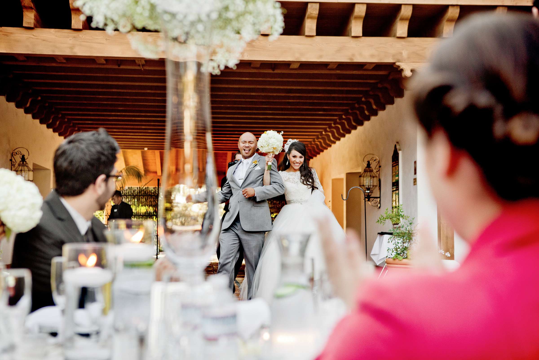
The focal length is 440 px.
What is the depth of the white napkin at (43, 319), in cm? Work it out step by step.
Edge pixels: (25, 319), (61, 319)
True span ≈ 7.8 cm
Span in the image = 61 - 25 = 36 px
Depth = focal length × true span / span in the image = 440 × 7.8 / 36 = 95.3 cm
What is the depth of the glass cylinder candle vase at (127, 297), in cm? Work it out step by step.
Edge pixels: (130, 219), (133, 359)
True span ≈ 25.0 cm
Span in the image = √((133 - 130)² + (359 - 219)²) = 140 px
Depth = focal length × true span / span in the image = 440 × 25.0 / 140 = 78.6 cm
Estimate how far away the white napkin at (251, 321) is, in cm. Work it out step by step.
Edge pixels: (248, 300), (248, 339)
True span ≈ 7.5 cm
Span in the image = 339 - 300 = 39 px
Depth = focal length × true span / span in the image = 440 × 7.5 / 39 = 84.6 cm
